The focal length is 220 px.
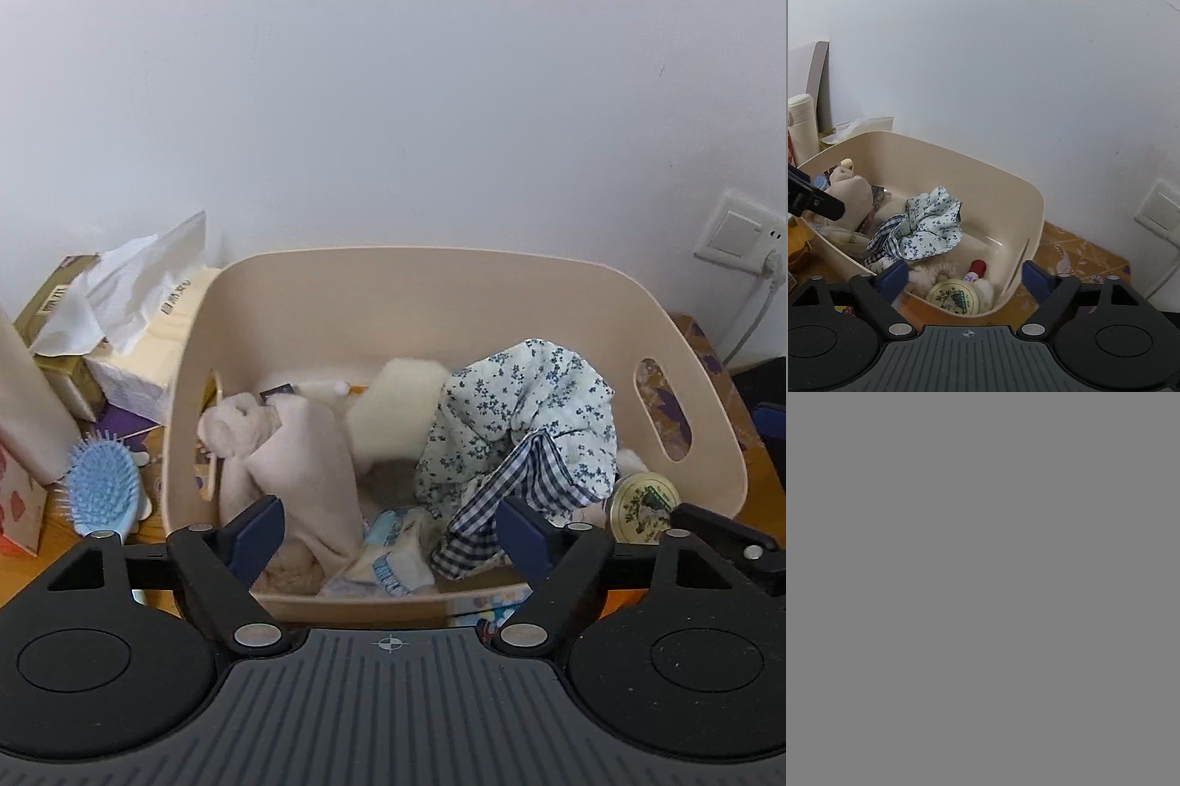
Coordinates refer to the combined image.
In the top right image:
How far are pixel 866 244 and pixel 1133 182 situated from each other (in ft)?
1.315

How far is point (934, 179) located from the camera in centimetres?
34.3

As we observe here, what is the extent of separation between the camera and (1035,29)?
0.262 m

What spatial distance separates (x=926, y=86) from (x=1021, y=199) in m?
0.278

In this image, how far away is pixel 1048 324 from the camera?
0.059m

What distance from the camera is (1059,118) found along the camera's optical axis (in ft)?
1.059

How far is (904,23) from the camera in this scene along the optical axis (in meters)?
0.320

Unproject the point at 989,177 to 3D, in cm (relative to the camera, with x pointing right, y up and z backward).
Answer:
(0.7, 2.5, -30.7)

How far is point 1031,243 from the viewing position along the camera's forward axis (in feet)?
0.734

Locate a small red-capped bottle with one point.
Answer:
[976, 270]

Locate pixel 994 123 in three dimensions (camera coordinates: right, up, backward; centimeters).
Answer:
(1.9, 12.4, -37.0)

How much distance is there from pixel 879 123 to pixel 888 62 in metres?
0.139

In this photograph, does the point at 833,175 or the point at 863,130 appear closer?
the point at 833,175

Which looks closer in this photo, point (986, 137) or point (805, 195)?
point (805, 195)

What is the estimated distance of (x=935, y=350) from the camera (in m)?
0.046

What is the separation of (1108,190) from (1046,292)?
31.1 centimetres

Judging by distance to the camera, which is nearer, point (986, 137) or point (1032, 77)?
point (1032, 77)

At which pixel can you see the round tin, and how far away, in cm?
(954, 297), 19.4 cm

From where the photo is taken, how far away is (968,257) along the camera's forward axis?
31.5 centimetres
